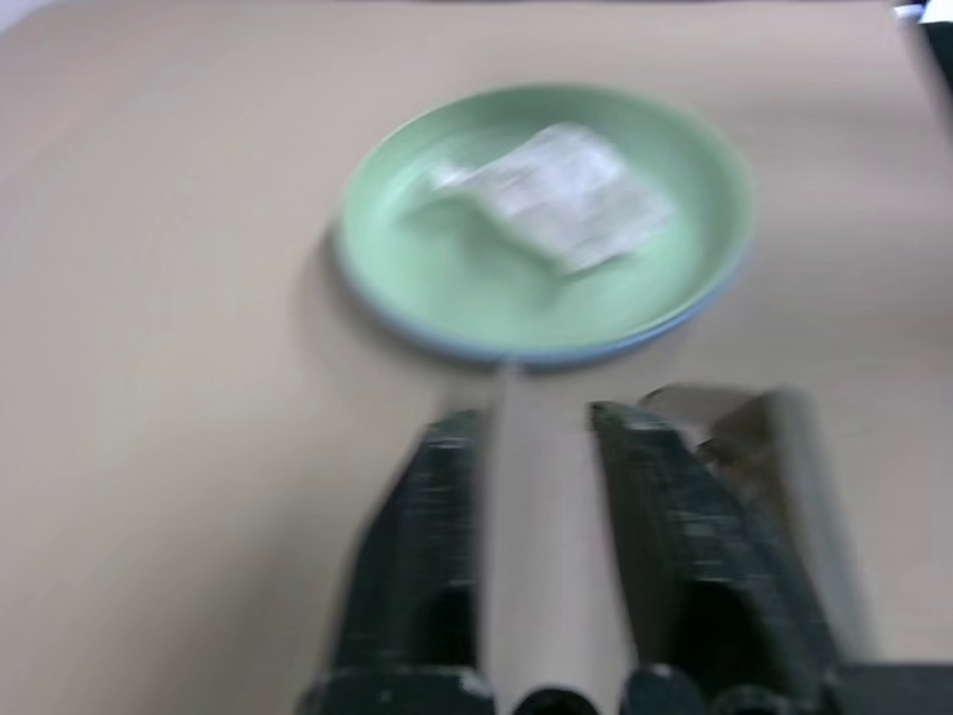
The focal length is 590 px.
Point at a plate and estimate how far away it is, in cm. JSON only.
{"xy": [425, 259], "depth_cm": 27.0}
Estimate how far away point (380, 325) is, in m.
0.254
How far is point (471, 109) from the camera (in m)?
0.316
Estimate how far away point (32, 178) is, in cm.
34.7
